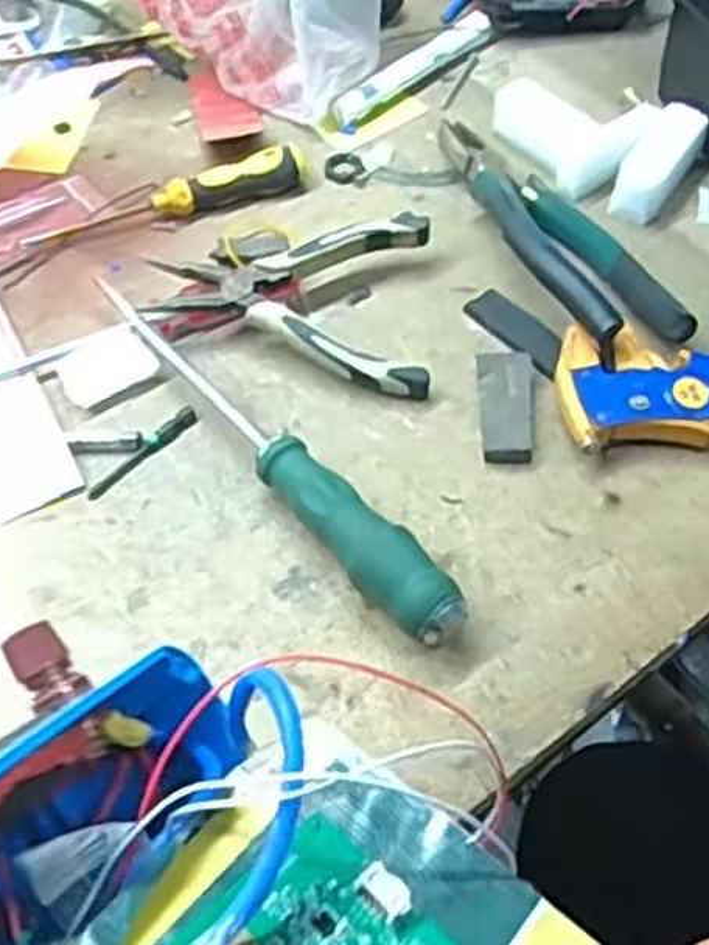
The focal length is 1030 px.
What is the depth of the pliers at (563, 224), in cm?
54.9
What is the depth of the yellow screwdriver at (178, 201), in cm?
56.9
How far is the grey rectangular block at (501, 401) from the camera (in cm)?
49.9
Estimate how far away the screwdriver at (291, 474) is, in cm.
47.0
